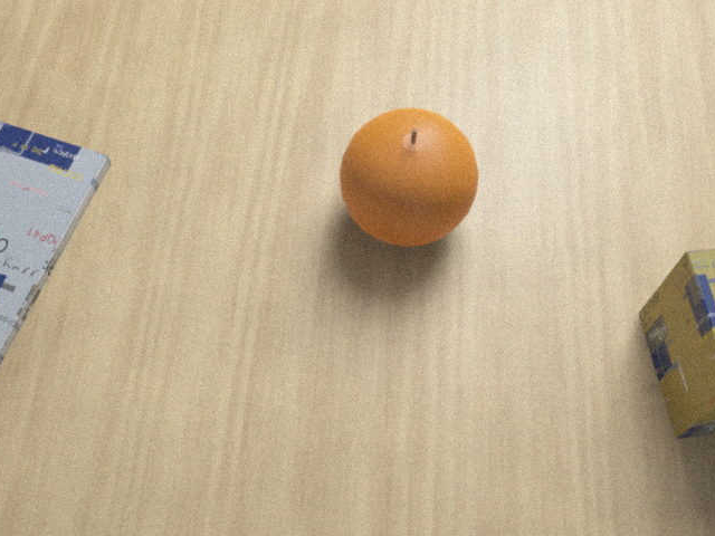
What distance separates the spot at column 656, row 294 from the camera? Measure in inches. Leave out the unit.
18

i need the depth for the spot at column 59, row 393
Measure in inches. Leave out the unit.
18

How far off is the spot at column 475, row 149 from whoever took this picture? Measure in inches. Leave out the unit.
20

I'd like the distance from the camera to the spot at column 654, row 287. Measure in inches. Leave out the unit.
19

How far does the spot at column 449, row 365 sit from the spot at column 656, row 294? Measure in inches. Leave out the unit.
4

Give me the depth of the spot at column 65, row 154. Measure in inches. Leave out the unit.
20

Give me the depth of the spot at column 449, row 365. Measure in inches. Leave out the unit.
18

